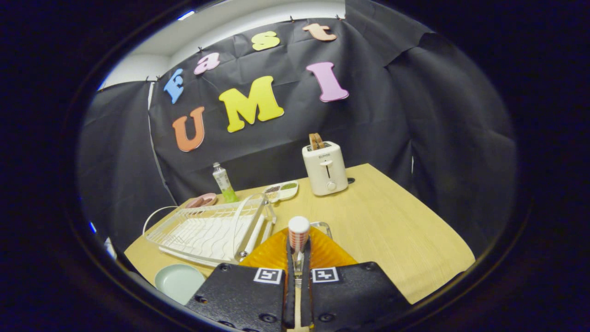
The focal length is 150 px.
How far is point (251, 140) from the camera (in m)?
0.800
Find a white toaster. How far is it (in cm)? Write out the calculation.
Position in the image: (322, 159)
Opposite edges: (307, 172), (343, 163)
Size in the image = √((343 − 307)² + (172 − 163)²) = 37 px
Actual size ≈ 12.2 cm
Depth = focal length × actual size / size in the image = 150 × 12.2 / 37 = 49.5 cm
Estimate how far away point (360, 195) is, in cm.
44.7
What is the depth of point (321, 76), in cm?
67.6
